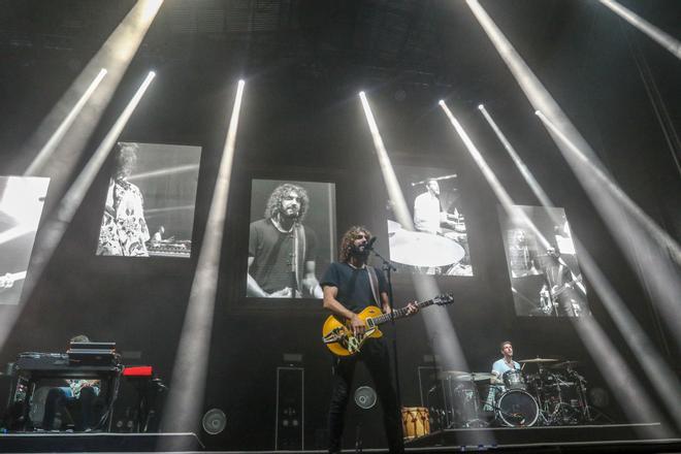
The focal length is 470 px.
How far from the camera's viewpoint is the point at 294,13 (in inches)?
243

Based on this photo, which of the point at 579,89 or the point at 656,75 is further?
the point at 579,89

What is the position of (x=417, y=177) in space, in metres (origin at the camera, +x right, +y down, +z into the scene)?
(1.17, -0.74, 7.14)

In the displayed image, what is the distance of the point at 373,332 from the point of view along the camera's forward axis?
3.04 metres

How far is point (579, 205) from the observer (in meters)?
7.55

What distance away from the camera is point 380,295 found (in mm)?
3377

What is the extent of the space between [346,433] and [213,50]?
17.7 feet

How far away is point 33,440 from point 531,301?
5936 mm

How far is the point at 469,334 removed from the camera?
6527 millimetres

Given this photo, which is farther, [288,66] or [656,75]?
[288,66]

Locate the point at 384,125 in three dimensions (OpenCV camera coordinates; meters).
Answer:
(0.70, -1.63, 7.53)

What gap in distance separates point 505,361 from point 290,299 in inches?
113

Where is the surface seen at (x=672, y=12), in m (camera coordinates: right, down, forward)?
(3.47, -2.24, 4.92)

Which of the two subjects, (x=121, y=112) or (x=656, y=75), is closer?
(x=656, y=75)

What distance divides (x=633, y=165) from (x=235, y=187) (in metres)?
5.32

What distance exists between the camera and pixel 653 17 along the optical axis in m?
5.17

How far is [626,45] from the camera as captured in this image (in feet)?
18.8

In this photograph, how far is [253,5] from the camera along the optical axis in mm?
6059

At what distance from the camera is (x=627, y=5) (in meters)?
5.48

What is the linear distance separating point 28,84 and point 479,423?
739cm

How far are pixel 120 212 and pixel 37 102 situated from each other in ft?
6.81
